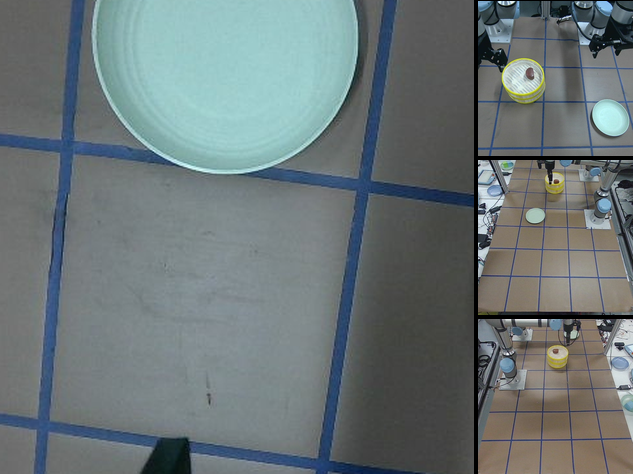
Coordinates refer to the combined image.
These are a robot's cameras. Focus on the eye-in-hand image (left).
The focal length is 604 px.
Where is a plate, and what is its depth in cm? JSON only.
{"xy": [227, 41], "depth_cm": 47.4}
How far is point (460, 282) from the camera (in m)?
0.495
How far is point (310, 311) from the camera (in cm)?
50.1
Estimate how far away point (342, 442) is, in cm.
51.3
